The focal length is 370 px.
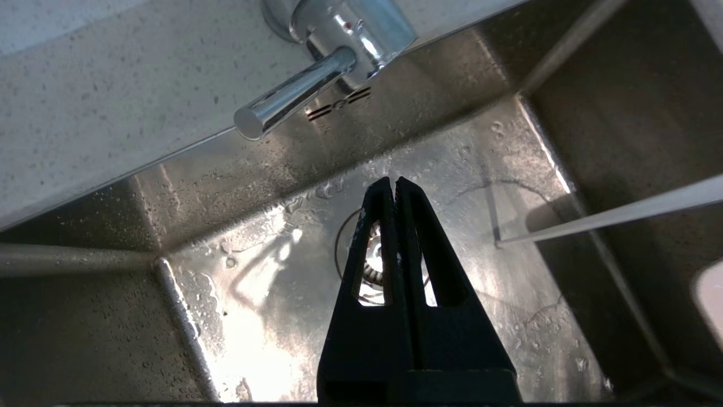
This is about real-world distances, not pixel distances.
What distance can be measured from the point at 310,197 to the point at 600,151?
31.9 cm

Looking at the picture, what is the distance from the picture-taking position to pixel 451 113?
432 mm

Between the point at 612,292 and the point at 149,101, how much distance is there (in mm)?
514

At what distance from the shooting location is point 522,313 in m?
0.45

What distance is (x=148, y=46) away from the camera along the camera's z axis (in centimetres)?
23.3

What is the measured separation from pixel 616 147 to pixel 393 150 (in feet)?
0.76

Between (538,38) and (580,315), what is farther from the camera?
(580,315)

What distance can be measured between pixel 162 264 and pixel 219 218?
96 mm

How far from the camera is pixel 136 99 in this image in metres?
0.23

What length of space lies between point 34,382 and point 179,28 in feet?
0.86

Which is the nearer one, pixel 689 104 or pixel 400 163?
pixel 689 104

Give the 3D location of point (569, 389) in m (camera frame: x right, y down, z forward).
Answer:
(0.242, 0.211, 0.428)

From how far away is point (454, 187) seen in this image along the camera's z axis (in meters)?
0.46

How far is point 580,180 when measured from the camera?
1.350ft

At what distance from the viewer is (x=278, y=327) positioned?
16.93 inches

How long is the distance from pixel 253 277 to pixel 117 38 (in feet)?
0.92

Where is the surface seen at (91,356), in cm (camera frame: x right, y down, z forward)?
(-23.4, 12.7, 31.3)

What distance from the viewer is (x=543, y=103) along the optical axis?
41.6 centimetres

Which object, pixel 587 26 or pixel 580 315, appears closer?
pixel 587 26

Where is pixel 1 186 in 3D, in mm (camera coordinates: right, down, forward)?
(-215, -13, 218)

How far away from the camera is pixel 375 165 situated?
0.46 meters
